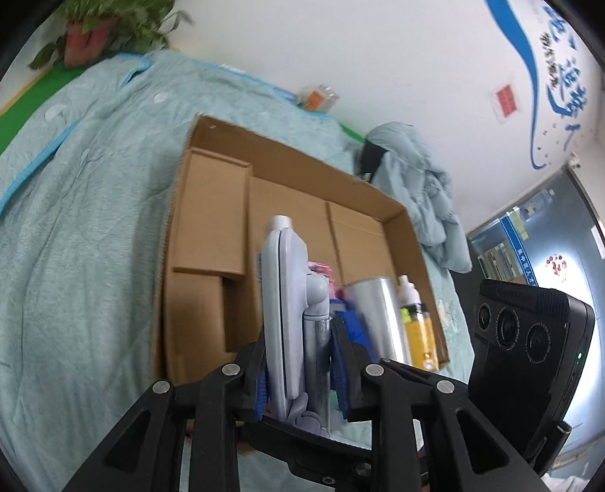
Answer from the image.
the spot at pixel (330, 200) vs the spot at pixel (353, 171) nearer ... The spot at pixel (330, 200).
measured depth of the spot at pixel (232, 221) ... 0.253 meters.
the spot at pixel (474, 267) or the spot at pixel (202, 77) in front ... The spot at pixel (202, 77).
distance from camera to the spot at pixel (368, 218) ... 0.537 meters.
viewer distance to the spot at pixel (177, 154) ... 0.329 meters.
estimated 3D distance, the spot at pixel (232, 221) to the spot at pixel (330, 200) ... 0.268 meters.
